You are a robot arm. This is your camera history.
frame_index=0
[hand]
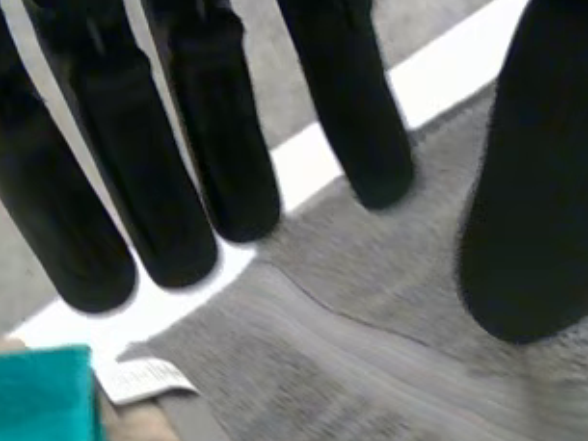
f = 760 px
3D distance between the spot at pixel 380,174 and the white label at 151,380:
230 millimeters
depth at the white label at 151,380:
350 millimeters
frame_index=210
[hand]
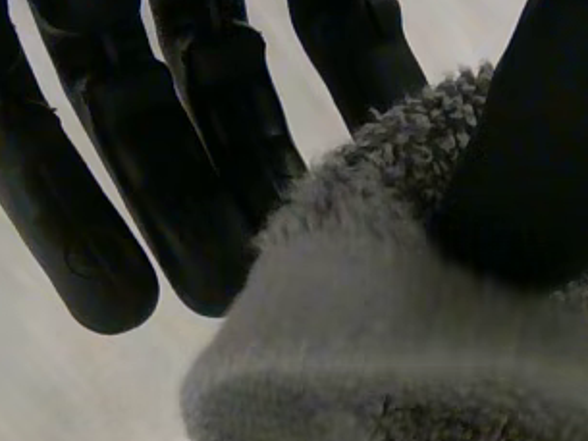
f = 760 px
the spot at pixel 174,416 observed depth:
566 millimeters
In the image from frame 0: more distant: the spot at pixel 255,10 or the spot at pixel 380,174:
the spot at pixel 255,10
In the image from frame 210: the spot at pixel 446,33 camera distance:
677 millimeters
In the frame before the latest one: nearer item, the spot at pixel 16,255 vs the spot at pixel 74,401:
the spot at pixel 74,401
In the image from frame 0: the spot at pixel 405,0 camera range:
780 millimeters
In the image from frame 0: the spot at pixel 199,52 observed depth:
138 millimeters
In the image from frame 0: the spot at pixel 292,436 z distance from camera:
293 millimeters
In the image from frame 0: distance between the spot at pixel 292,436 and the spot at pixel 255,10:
472 millimeters
